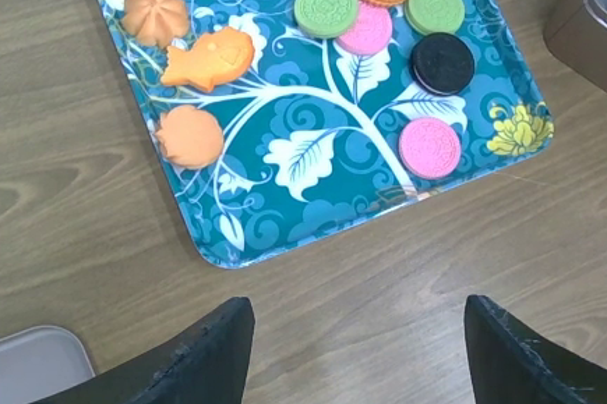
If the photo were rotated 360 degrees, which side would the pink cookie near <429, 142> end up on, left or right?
right

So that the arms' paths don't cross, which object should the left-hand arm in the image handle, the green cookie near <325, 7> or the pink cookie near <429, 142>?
the green cookie

